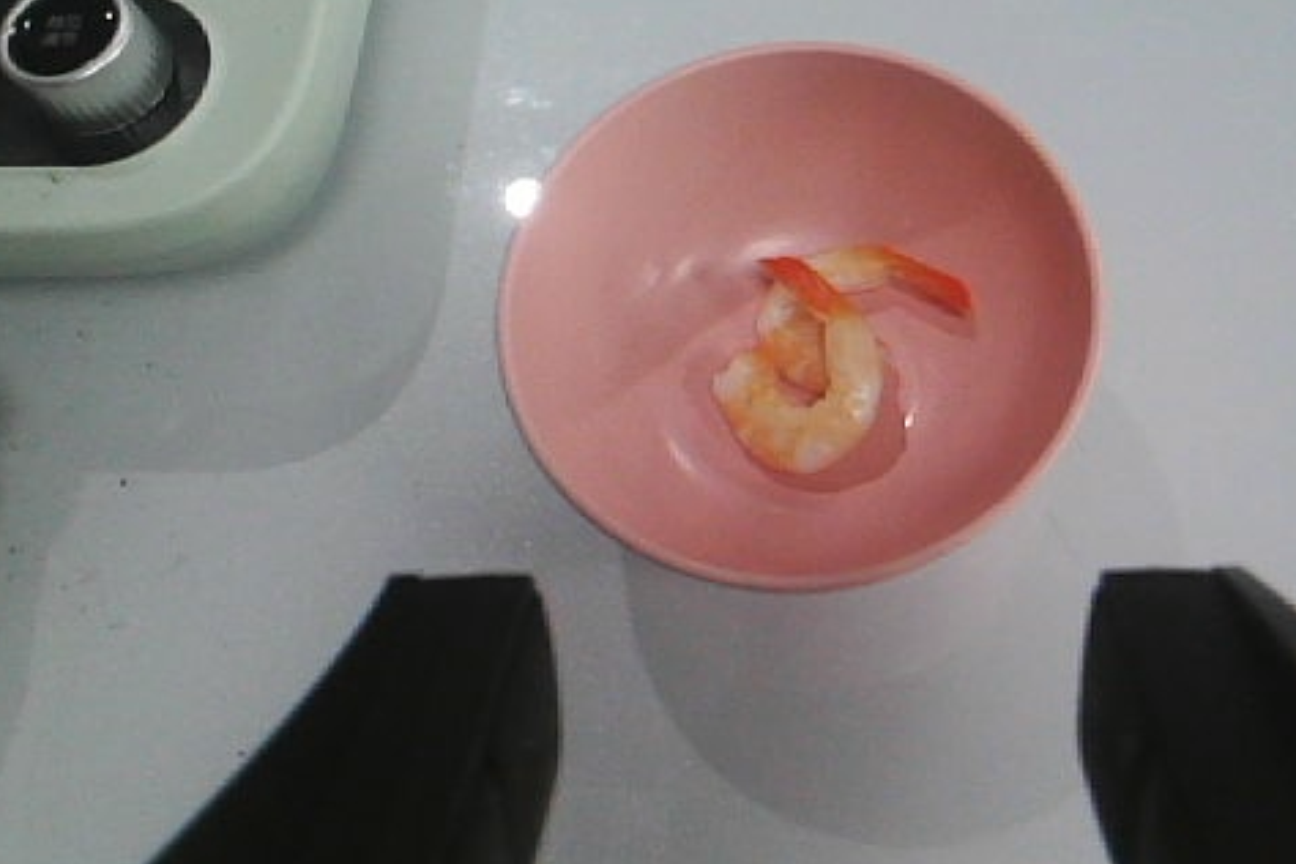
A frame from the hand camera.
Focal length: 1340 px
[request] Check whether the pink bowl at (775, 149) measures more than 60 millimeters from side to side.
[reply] Yes.
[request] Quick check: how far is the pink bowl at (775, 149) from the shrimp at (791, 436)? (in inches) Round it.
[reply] Roughly 3 inches.
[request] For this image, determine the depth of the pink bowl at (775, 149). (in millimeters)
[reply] Roughly 342 millimeters.
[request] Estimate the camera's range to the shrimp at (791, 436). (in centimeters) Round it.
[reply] Roughly 33 centimeters.
